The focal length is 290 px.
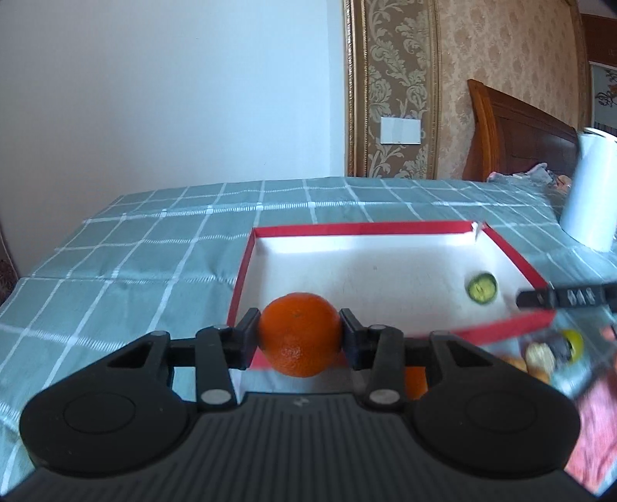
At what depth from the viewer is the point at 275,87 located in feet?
2.52

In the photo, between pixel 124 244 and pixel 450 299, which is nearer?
pixel 450 299

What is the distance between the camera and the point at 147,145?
722 mm

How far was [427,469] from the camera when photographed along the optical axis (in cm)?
3.6

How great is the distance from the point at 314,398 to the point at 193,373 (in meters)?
0.17

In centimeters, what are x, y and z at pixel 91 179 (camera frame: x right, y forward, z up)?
(-64.2, 69.4, 19.8)

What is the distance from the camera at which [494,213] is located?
474 millimetres

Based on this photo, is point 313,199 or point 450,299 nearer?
point 450,299

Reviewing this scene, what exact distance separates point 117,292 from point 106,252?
126 mm

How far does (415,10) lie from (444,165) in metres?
0.64

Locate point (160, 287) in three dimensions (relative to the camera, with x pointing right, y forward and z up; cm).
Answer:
(-15.6, 29.3, -4.8)

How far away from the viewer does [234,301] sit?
0.759 ft

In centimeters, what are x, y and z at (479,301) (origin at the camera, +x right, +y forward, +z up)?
(18.4, 25.1, -5.8)

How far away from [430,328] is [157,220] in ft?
1.48

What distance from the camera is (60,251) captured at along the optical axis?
37.0cm

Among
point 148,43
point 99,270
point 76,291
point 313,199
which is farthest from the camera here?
point 148,43

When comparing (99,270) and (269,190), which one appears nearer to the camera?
(99,270)

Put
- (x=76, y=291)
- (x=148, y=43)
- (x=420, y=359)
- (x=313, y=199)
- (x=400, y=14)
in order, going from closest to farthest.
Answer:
(x=420, y=359) < (x=76, y=291) < (x=313, y=199) < (x=148, y=43) < (x=400, y=14)

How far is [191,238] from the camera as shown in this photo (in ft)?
1.32

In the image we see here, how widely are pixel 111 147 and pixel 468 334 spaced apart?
921 mm

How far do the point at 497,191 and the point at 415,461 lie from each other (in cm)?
77.7

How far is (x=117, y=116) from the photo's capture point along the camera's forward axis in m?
0.65

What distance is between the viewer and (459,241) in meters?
0.36
